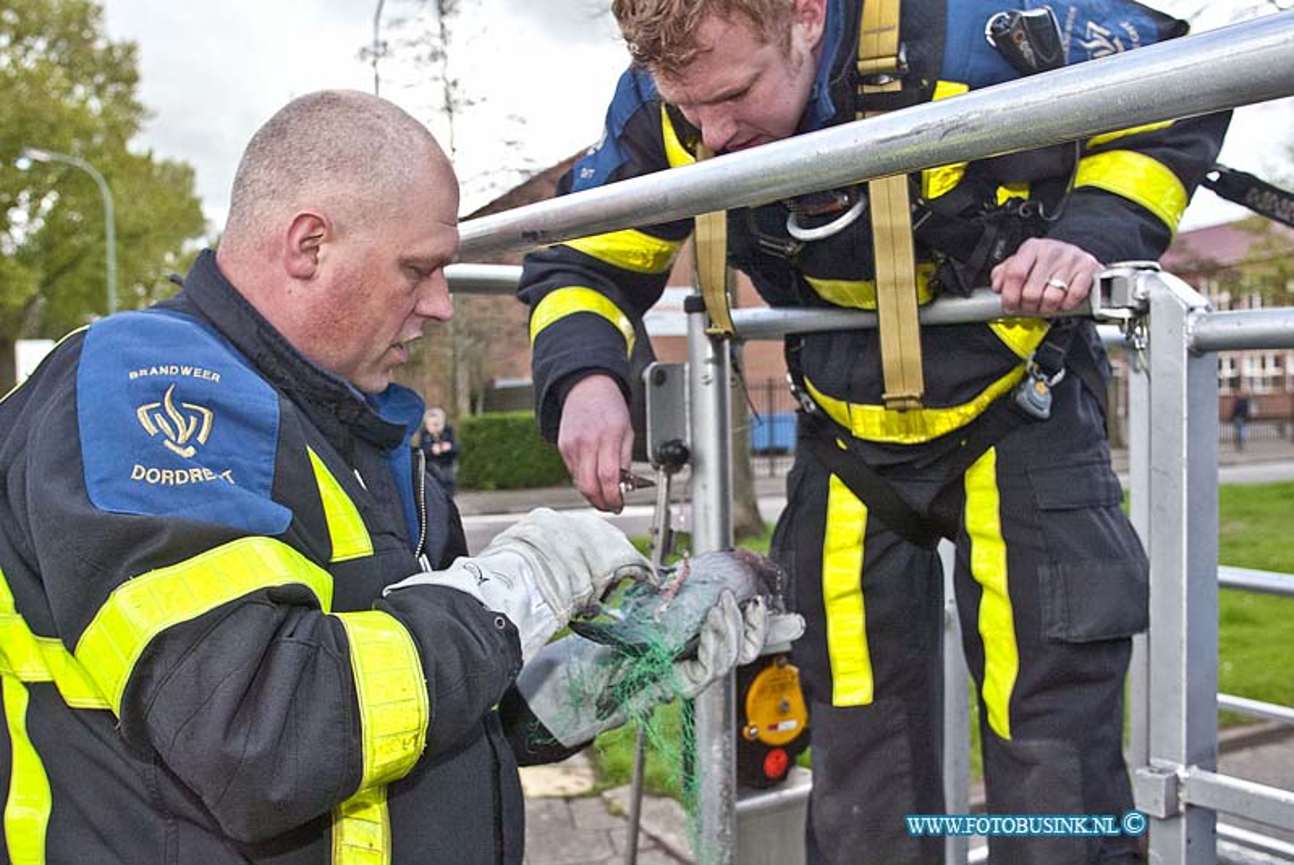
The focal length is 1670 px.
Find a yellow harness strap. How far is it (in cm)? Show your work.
Location: (714, 265)
Edges: (702, 144), (720, 335)
Apparent span = √((720 - 702)² + (335 - 144)²) = 192 px
True span ≈ 17.9 cm
Distance = focal length · true span / apparent span = 1670 · 17.9 / 192 = 155.7 cm
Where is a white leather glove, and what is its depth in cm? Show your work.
Location: (636, 689)
Edges: (529, 705), (801, 621)
Apparent span = √((801 - 529)² + (705 - 621)²) = 285 px
True span ≈ 24.2 cm
Distance = focal length · true span / apparent span = 1670 · 24.2 / 285 = 141.8 cm
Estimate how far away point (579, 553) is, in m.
1.28
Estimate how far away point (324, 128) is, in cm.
125.1
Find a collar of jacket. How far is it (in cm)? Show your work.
Location: (293, 362)
Edges: (186, 278), (397, 443)
Apparent span = √((397 - 186)² + (443 - 278)²) = 268 px
True span ≈ 19.7 cm
Distance = focal length · true span / apparent span = 1670 · 19.7 / 268 = 122.8 cm
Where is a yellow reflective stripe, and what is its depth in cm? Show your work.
Location: (992, 590)
Edges: (985, 451), (1005, 736)
Apparent span = √((1005 - 985)² + (736 - 451)²) = 286 px
True span ≈ 25.7 cm
Distance = focal length · true span / apparent span = 1670 · 25.7 / 286 = 150.1 cm
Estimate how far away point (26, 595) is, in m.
1.15
